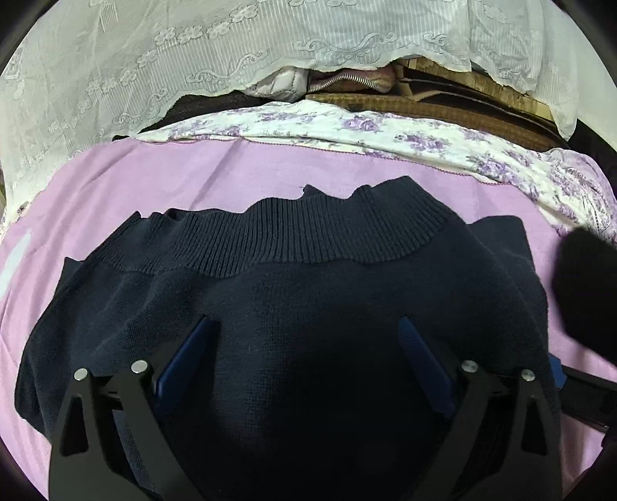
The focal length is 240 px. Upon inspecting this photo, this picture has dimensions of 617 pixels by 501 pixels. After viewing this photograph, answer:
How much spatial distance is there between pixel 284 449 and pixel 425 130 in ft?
1.012

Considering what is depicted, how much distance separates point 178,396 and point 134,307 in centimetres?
7.7

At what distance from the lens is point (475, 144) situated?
0.687 ft

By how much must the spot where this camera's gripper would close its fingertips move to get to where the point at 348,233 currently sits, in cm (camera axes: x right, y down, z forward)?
(2.5, -4.6, 0.4)

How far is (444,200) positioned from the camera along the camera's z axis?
0.168 meters

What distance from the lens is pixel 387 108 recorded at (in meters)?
0.345

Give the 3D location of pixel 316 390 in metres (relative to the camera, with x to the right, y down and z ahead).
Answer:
(0.004, 0.056, 0.085)

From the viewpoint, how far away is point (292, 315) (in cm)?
10.4

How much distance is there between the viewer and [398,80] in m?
0.340

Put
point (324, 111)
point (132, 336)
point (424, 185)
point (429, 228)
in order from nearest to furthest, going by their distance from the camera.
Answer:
point (132, 336), point (429, 228), point (424, 185), point (324, 111)

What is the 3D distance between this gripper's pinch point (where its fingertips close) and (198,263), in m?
0.070

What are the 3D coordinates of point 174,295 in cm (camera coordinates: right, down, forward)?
(-7.2, 2.3, 11.4)

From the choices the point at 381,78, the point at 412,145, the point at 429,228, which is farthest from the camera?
the point at 381,78

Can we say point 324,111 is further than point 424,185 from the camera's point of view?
Yes

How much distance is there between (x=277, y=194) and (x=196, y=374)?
14.5 centimetres

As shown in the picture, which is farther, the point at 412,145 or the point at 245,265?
the point at 412,145

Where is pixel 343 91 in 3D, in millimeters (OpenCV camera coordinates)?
(70, -300, 359)

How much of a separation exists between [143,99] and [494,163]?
0.631 metres

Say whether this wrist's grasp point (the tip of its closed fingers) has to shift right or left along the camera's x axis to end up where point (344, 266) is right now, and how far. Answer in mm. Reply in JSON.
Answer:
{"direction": "right", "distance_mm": 21}

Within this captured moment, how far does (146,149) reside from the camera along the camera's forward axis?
28.4 centimetres

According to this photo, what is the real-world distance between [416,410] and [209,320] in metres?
0.104

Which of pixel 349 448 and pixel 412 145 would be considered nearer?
pixel 349 448

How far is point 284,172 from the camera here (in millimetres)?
200

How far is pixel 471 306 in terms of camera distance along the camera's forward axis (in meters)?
0.094

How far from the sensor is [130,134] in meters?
0.399

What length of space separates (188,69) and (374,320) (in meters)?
0.518

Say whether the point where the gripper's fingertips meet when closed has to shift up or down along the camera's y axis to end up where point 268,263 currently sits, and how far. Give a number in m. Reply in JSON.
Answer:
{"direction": "up", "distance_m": 0.029}
